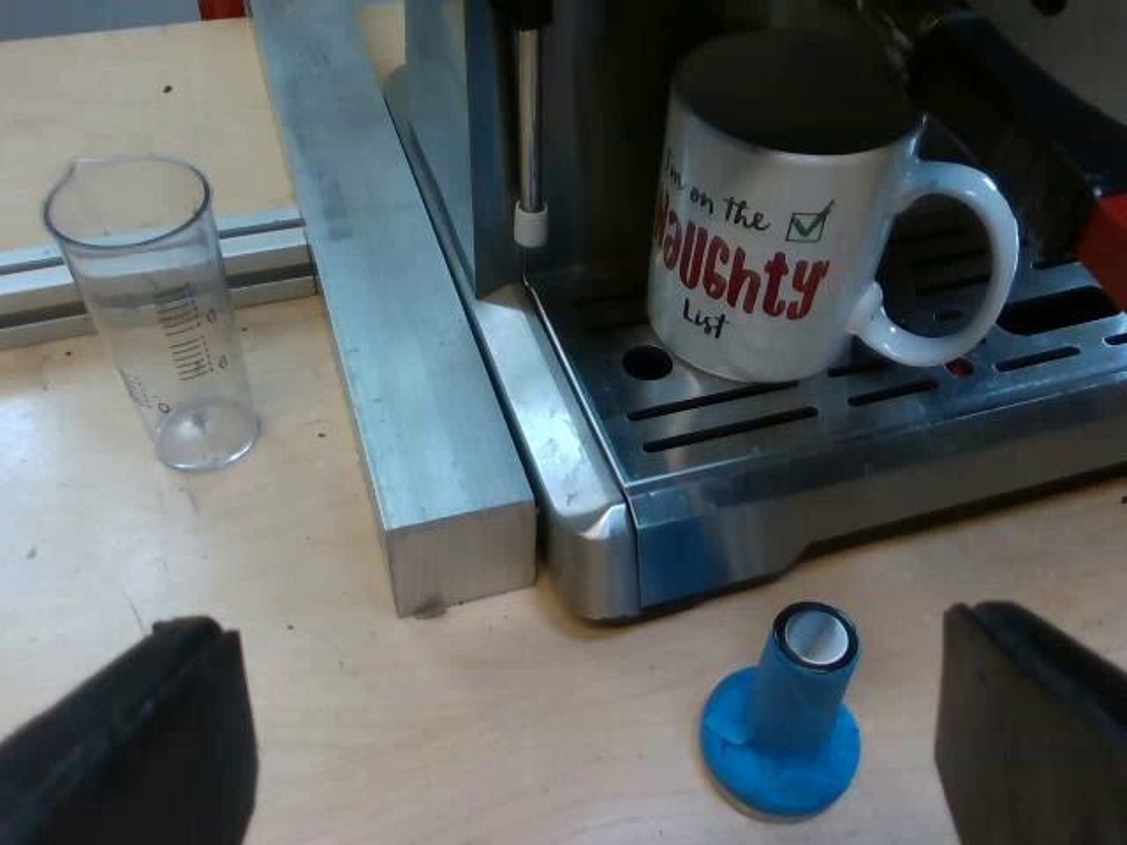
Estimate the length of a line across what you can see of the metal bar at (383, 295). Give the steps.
Real span ≈ 5.0 cm
Edge pixels: (327, 309), (451, 279)
Span in pixels = √((451 - 327)² + (309 - 279)²) = 128 px
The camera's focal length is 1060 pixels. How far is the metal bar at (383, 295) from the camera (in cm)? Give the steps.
Depth = focal length · real span / span in pixels = 1060 · 5.0 / 128 = 41.4 cm
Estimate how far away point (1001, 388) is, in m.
0.389
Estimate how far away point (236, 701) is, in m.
0.115
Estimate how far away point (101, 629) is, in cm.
37.3
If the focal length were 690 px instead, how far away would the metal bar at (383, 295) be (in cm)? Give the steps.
Depth = focal length · real span / span in pixels = 690 · 5.0 / 128 = 27.0 cm
